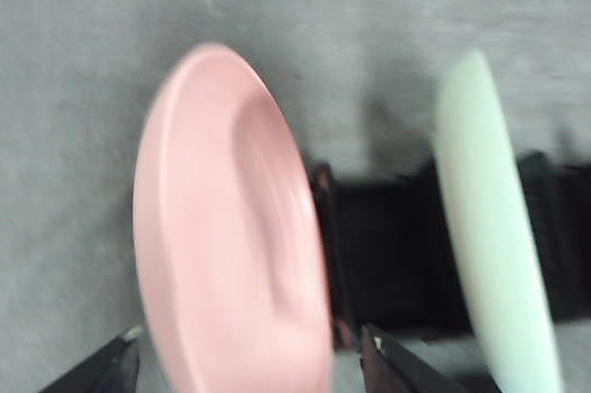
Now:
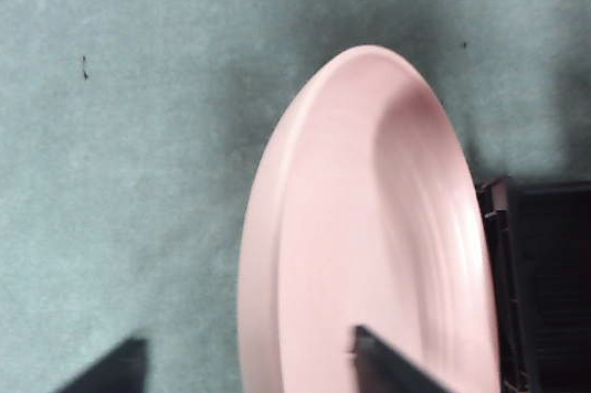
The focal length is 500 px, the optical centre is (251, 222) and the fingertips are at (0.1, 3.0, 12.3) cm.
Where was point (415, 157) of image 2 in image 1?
[263, 149]
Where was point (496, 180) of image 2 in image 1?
[321, 168]
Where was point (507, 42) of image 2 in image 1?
[329, 78]
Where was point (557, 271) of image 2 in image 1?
[368, 246]
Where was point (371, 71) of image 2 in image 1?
[225, 71]
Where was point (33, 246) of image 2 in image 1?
out of view
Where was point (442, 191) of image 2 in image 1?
[283, 178]
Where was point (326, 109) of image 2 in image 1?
[192, 99]
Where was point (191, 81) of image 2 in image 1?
[75, 86]
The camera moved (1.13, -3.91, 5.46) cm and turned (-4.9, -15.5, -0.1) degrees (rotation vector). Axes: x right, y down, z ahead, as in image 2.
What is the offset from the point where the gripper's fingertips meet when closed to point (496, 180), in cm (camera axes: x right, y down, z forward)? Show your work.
In image 1: (321, 168)
Lens distortion: small
With the camera's turn undone = (321, 168) rotated by (4.9, 15.5, 0.1) degrees = (470, 118)
Shift in y = 118 - 180 = -62 px
Pixels from centre = 118 - 222 = -104 px
Depth = (focal length * move down - pixels from centre * move ahead) / shift = (500 * (-3.91) - (-104) * 5.46) / (-62) = (-1955 - (-567.84)) / (-62) = -1387.16 / (-62) = 22.4 cm
Right of the camera = (x - centre x) * depth / focal length = (496 - 251) * 22.4 / 500 = 11.0 cm
Down from the camera = (y - centre y) * depth / focal length = (180 - 222) * 22.4 / 500 = -1.9 cm
Offset = (right, down, depth) - fingertips = (11.0, -1.9, 22.4) - (0.1, 3.0, 12.3) = (10.9, -4.9, 10.1) cm
Is that point where the fingertips would close? no
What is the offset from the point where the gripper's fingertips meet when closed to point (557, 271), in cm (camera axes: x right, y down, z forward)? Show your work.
In image 1: (368, 246)
Lens distortion: small
With the camera's turn undone = (368, 246) rotated by (4.9, 15.5, 0.1) degrees = (524, 204)
Shift in y = 204 - 271 = -67 px
Pixels from centre = 204 - 222 = -18 px
Depth = (focal length * move down - pixels from centre * move ahead) / shift = (500 * (-3.91) - (-18) * 5.46) / (-67) = (-1955 - (-98.28)) / (-67) = -1856.72 / (-67) = 27.7 cm
Right of the camera = (x - centre x) * depth / focal length = (557 - 251) * 27.7 / 500 = 17.0 cm
Down from the camera = (y - centre y) * depth / focal length = (271 - 222) * 27.7 / 500 = 2.7 cm
Offset = (right, down, depth) - fingertips = (17.0, 2.7, 27.7) - (0.1, 3.0, 12.3) = (16.9, -0.3, 15.4) cm
Is that point where the fingertips would close? no
